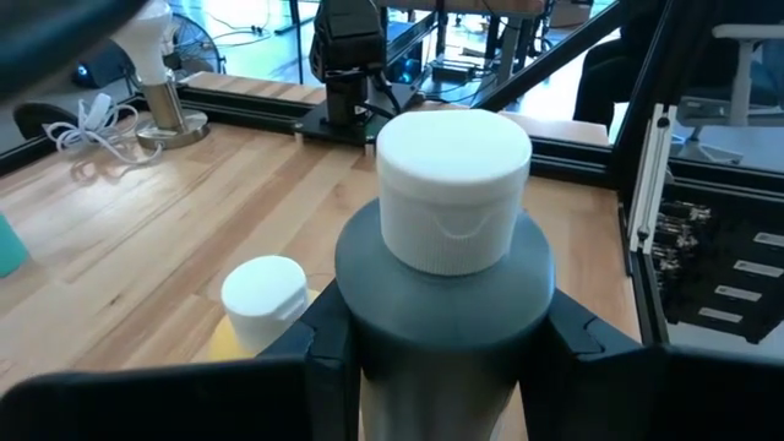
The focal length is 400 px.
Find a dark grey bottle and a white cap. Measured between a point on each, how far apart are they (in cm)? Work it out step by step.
Dark grey bottle: pixel (445, 326), depth ≈ 7.2 cm
White cap: pixel (453, 152), depth ≈ 6.8 cm
Difference in the image plane ≈ 3.1 cm
Depth difference = 7.2 − 6.8 = 0.4 cm
Distance = √(difference in the image plane² + depth difference²) = √(3.1² + 0.4²) = 3.1 cm
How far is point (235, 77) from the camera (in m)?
0.79
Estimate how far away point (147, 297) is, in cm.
34.2
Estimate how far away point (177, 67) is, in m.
2.54
